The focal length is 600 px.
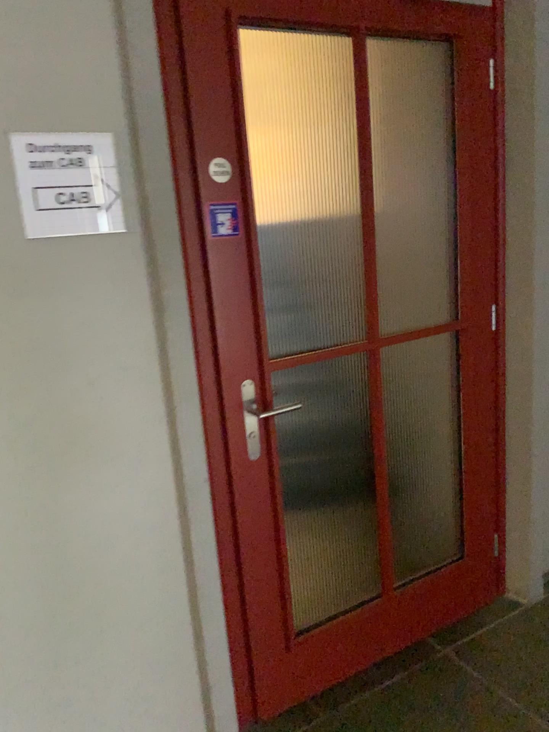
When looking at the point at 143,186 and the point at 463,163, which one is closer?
the point at 143,186

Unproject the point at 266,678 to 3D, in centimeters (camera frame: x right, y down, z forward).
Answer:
(-2, 97, 183)

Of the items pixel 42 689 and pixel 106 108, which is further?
pixel 42 689

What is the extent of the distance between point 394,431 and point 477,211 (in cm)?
97

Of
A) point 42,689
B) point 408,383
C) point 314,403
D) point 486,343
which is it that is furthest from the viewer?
point 408,383

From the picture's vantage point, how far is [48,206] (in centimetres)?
129

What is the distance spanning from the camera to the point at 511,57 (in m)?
1.92

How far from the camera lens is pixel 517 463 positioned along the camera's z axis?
2230 millimetres

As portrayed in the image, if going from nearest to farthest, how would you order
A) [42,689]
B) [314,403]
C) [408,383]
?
[42,689]
[314,403]
[408,383]

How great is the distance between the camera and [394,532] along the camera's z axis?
2.60 meters

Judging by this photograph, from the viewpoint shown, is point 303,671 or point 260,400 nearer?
point 260,400

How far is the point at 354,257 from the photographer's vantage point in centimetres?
180

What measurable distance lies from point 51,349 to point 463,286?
1358 millimetres

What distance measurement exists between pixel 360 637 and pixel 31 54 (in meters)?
1.90

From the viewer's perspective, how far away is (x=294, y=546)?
5.99 feet

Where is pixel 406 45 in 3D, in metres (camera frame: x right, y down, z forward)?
(0.47, -1.10, 2.14)

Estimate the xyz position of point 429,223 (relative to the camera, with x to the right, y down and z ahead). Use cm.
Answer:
(59, -51, 228)

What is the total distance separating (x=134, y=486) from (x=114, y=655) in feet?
1.44

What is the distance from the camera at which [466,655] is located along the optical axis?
6.75 feet

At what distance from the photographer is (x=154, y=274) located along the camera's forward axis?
4.67 feet

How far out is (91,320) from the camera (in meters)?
1.37

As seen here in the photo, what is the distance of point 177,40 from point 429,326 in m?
1.32

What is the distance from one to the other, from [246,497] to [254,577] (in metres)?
0.25
